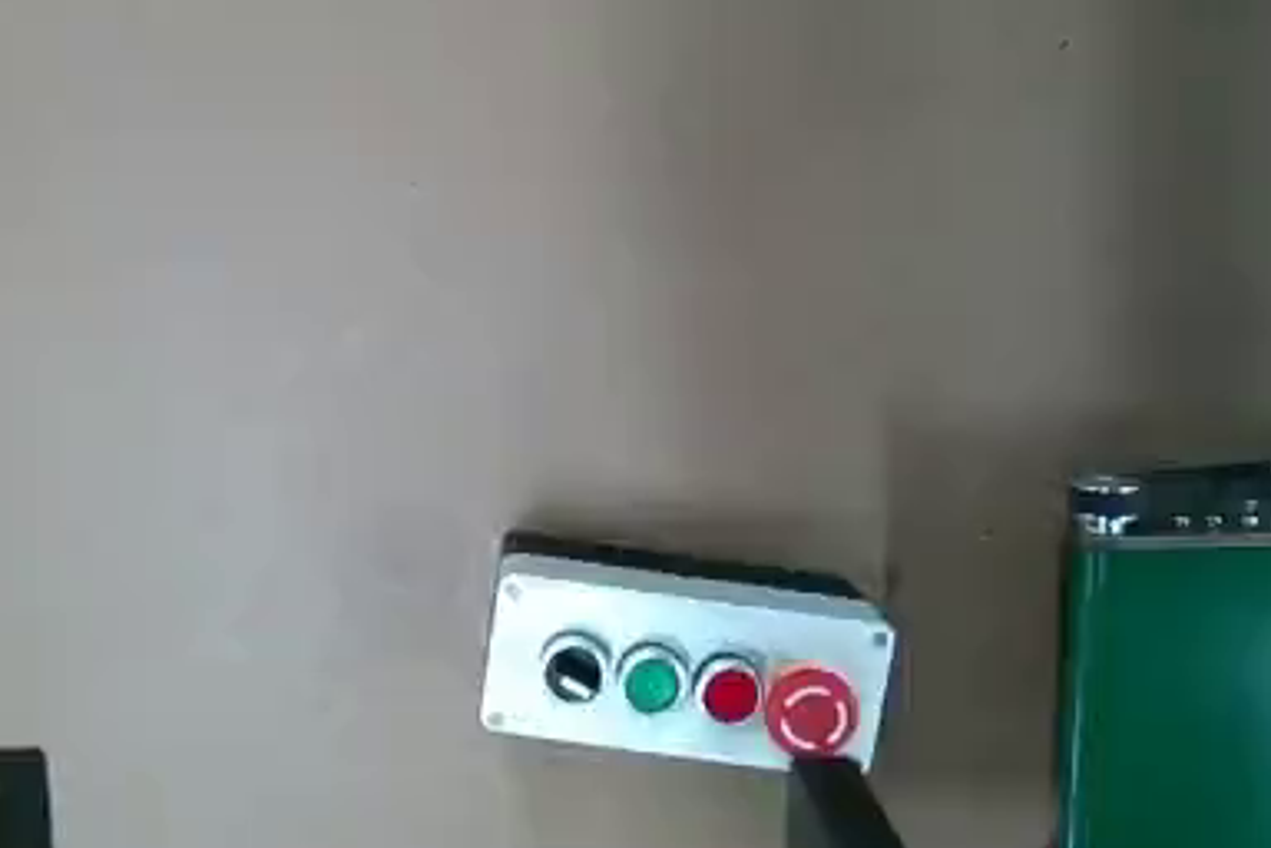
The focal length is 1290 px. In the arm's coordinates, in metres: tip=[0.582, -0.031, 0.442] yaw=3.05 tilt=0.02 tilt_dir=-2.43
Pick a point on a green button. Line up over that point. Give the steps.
Green button: pixel (647, 687)
Where the gripper would land: (479, 362)
Offset right in the image ≈ 0.070 m
Offset up in the image ≈ -0.130 m
Image right, in the arm's axes = (cos(yaw), sin(yaw)) = (cos(3.05), sin(3.05)) = (-0.996, 0.091)
Image up, in the arm's axes = (-sin(yaw), cos(yaw)) = (-0.091, -0.996)
Move = offset right * image right + offset up * image up = 0.070 * (-0.996, 0.091) + (-0.130) * (-0.091, -0.996) = (-0.058, 0.136) m
New position = tip + move = (0.582, -0.031) + (-0.058, 0.136) = (0.524, 0.105) m
Distance to move = sqrt((-0.058)^2 + 0.136^2) = 0.148 m
Lined up to begin with (within 0.02 m)? 0.148 >= 0.02, so no
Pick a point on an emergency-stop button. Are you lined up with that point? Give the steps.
Emergency-stop button: pixel (809, 707)
Where the gripper would land: (479, 362)
Offset right in the image ≈ 0.136 m
Offset up in the image ≈ -0.135 m
Image right, in the arm's axes = (cos(yaw), sin(yaw)) = (cos(3.05), sin(3.05)) = (-0.996, 0.091)
Image up, in the arm's axes = (-sin(yaw), cos(yaw)) = (-0.091, -0.996)
Move = offset right * image right + offset up * image up = 0.136 * (-0.996, 0.091) + (-0.135) * (-0.091, -0.996) = (-0.123, 0.147) m
New position = tip + move = (0.582, -0.031) + (-0.123, 0.147) = (0.459, 0.116) m
Distance to move = sqrt((-0.123)^2 + 0.147^2) = 0.192 m
Lined up (within 0.02 m)? 0.192 >= 0.02, so no
